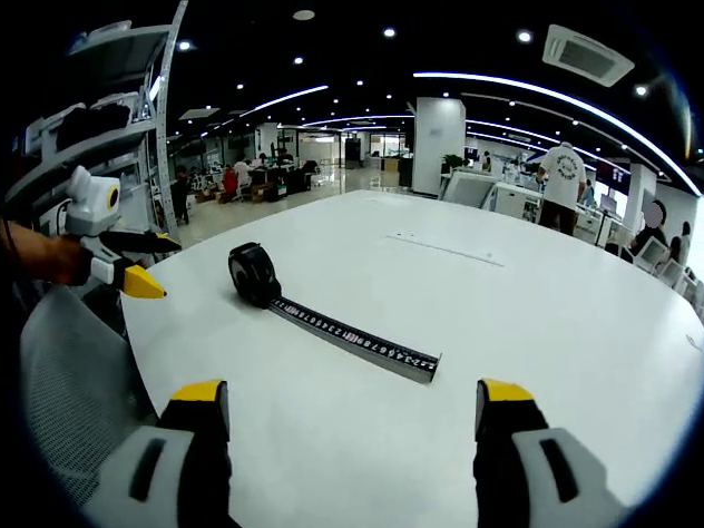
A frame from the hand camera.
depth order the surface at <440, 148> vs the surface at <329, 126> - farther	surface at <329, 126>
depth at the surface at <397, 391> (cm)	19.9
distance from camera to the surface at <241, 294> (cm)	32.0
camera-to-surface at <334, 414> distance (cm)	17.7
